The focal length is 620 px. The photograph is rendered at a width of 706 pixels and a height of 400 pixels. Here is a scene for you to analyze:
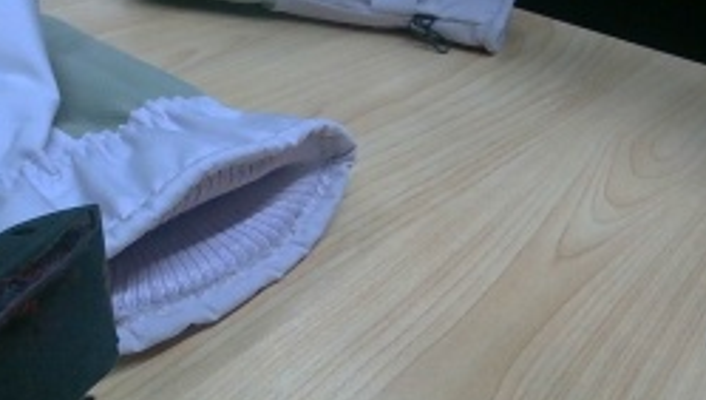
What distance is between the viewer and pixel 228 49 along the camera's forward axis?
0.34 m

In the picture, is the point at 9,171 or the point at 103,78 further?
the point at 103,78

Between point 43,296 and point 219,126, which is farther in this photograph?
point 219,126

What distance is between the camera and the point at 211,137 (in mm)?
176

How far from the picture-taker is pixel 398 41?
37.1cm

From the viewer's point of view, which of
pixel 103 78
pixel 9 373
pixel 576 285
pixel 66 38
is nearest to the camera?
pixel 9 373

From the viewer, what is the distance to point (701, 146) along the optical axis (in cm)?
29.0

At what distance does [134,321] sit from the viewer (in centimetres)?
16.1

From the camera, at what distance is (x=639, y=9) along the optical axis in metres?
0.43

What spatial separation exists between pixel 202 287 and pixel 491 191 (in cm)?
12.2

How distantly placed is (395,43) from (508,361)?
0.792ft

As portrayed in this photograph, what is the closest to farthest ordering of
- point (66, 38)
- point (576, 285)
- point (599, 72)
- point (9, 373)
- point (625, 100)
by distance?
point (9, 373) → point (576, 285) → point (66, 38) → point (625, 100) → point (599, 72)

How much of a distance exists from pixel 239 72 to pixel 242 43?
39 mm

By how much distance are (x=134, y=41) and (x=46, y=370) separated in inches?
11.85

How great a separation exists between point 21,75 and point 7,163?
0.162 feet

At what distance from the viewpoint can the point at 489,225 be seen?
8.83 inches

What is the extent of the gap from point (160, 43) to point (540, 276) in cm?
24.4

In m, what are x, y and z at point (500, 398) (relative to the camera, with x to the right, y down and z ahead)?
(0.039, 0.052, 0.160)

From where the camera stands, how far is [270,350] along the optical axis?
16.7 centimetres

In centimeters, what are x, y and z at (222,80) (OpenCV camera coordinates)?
(-6.5, -5.9, 30.7)

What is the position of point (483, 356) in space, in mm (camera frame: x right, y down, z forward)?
(37, 44, 171)

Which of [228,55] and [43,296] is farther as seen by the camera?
[228,55]

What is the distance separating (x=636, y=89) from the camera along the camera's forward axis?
34.0 cm
